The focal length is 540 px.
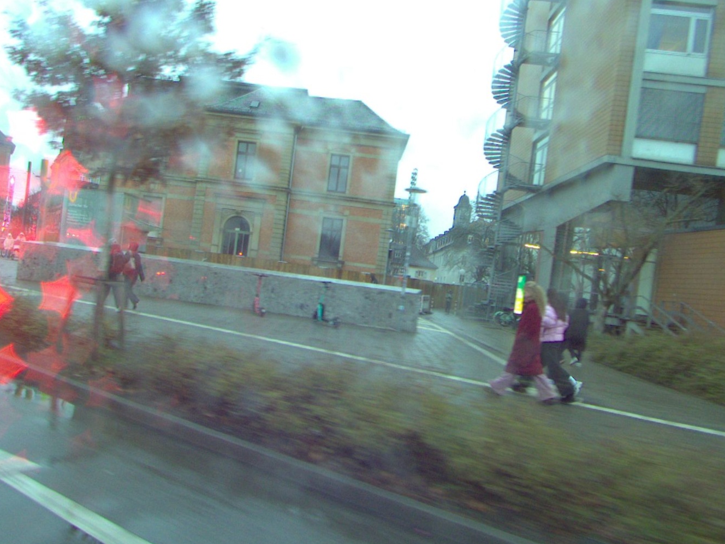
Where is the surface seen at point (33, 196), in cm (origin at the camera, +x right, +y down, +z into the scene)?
(-819, -182, 1277)

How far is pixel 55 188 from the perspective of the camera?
20.2m

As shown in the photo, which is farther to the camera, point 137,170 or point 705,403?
point 705,403

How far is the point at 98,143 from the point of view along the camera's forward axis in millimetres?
6830

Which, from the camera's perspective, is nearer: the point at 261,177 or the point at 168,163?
the point at 168,163

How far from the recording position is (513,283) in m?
32.3

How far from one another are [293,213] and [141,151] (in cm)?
2922

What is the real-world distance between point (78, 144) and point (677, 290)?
81.8 feet

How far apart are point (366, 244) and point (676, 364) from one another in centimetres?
2431

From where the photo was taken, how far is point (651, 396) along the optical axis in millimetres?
10862

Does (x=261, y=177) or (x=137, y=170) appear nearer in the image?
(x=137, y=170)

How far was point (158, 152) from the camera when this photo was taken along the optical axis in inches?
294

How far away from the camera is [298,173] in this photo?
117ft

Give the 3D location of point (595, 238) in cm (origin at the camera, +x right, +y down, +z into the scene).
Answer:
(845, -116, 2058)

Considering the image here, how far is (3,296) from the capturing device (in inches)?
344

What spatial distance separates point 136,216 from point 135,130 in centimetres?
2319

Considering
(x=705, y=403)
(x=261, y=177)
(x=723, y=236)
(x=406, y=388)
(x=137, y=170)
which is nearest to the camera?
(x=406, y=388)

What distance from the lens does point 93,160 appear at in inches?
284

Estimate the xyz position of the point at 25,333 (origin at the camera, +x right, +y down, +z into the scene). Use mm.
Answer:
(-4896, 861, 7387)

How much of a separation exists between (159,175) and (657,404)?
908 centimetres

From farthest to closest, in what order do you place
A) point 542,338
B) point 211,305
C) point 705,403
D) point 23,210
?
point 211,305 > point 23,210 > point 705,403 > point 542,338

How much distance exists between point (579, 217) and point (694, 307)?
19.2ft

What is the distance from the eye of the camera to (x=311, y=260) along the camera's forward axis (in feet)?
117
